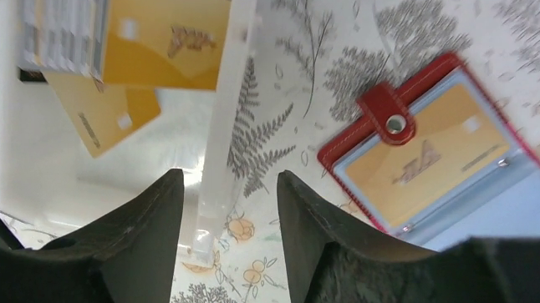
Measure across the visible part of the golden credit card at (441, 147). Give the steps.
True span ≈ 8.6 cm
Edges: (370, 202), (486, 113)
Span in pixels = √((486 − 370)² + (202 − 113)²) = 146 px
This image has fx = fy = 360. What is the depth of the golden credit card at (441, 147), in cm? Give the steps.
Distance from the camera = focal length × true span ÷ span in pixels = 360 × 8.6 ÷ 146 = 21.2 cm
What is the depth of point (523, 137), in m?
0.22
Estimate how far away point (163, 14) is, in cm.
17.6
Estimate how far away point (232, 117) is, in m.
0.16
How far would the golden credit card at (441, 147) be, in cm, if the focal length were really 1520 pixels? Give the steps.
Distance from the camera = focal length × true span ÷ span in pixels = 1520 × 8.6 ÷ 146 = 89.5 cm
